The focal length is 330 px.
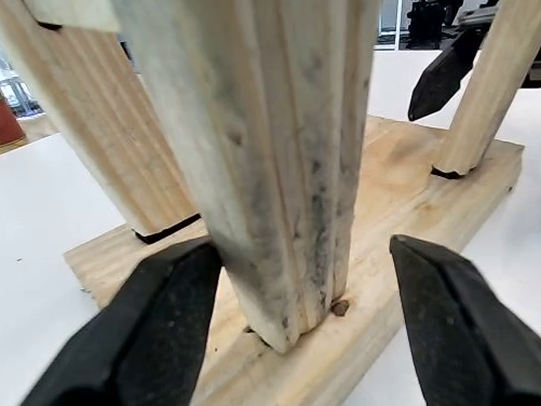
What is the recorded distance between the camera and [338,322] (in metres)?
0.12

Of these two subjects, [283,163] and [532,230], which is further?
[532,230]

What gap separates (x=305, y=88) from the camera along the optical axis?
0.219ft

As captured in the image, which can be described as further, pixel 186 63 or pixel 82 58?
pixel 82 58

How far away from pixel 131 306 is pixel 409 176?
0.602ft

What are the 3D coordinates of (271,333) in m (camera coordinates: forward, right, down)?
(0.108, 0.000, 0.044)

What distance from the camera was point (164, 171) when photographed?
182mm

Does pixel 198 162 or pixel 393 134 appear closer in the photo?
pixel 198 162

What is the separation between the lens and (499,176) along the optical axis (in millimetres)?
191

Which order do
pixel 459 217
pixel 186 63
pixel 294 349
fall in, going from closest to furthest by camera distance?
pixel 186 63 < pixel 294 349 < pixel 459 217

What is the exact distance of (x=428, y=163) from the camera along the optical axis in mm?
211

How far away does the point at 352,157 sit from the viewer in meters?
0.08

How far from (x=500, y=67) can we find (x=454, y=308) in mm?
154

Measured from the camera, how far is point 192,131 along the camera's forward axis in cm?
6.6

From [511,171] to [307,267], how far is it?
0.19 meters

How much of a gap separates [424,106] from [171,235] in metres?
0.18

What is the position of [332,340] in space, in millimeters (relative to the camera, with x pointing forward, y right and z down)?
(114, 22, 49)

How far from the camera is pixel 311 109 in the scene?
7.0 centimetres

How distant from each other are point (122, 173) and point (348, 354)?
135 mm

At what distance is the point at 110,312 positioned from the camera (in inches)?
2.47

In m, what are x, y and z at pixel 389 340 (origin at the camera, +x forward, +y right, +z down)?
(0.122, 0.046, 0.053)

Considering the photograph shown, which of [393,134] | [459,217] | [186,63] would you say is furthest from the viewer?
[393,134]

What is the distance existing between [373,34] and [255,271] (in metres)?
0.06
